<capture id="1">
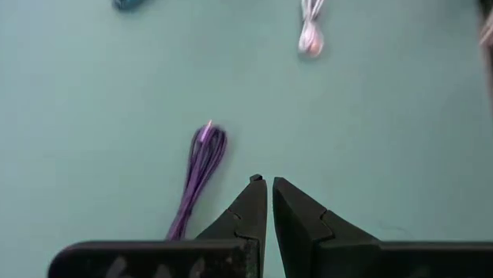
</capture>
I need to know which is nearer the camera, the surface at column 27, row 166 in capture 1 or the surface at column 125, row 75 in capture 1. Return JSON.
{"estimate": "surface at column 27, row 166 in capture 1"}

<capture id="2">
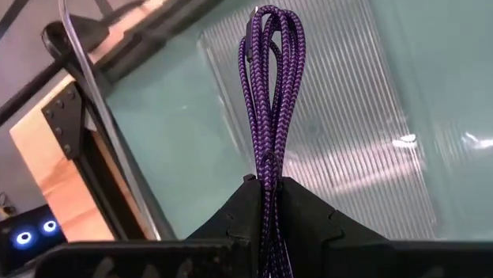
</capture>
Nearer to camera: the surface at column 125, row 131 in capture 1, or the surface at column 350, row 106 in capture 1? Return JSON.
{"estimate": "surface at column 125, row 131 in capture 1"}

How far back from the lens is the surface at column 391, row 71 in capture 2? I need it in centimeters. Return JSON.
{"estimate_cm": 17.1}

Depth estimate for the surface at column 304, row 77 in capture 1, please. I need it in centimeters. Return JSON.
{"estimate_cm": 30.9}

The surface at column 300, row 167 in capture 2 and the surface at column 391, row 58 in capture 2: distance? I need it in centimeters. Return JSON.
{"estimate_cm": 10.0}

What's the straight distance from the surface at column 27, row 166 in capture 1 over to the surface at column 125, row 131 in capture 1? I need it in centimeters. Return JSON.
{"estimate_cm": 9.1}

